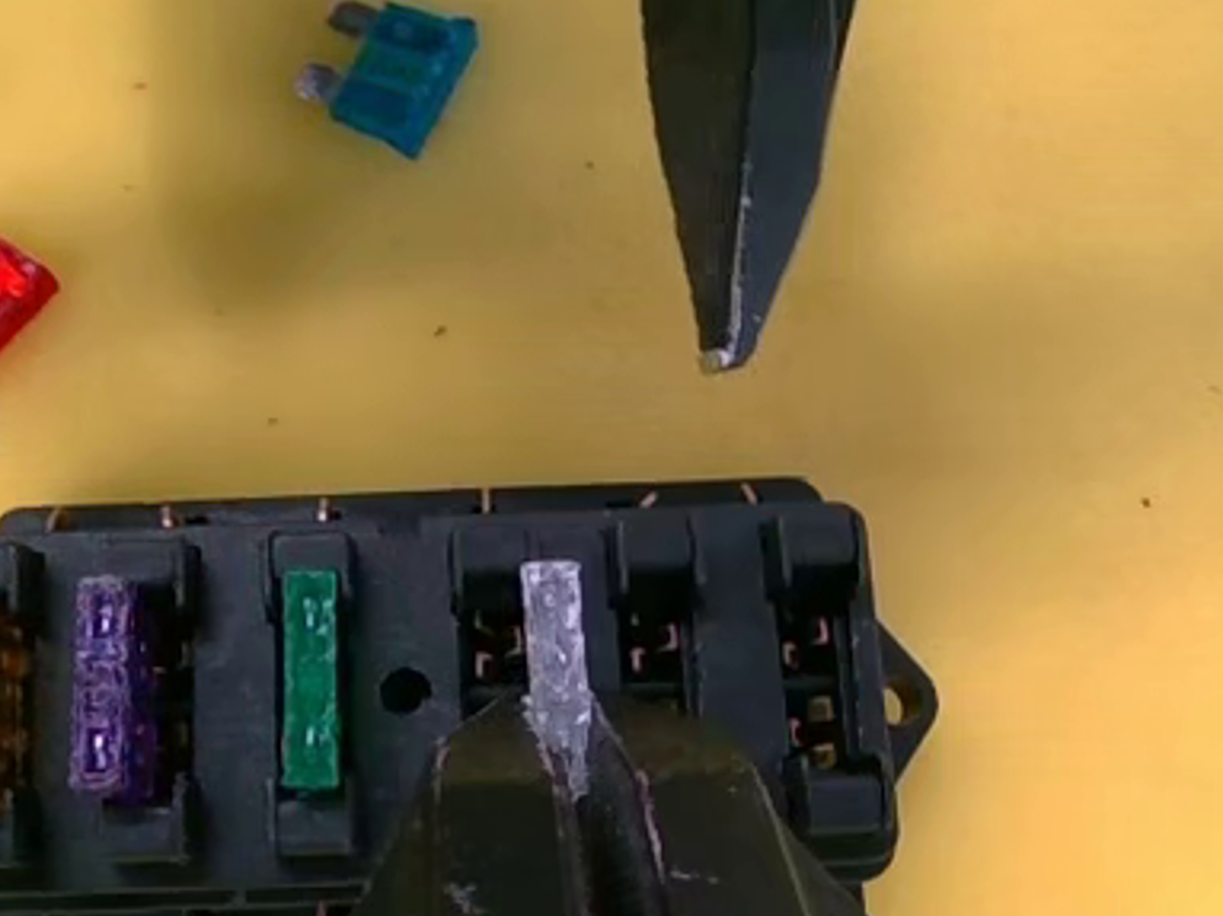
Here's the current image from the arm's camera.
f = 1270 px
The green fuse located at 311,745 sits 11 cm from the camera.
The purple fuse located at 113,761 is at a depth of 11 cm.
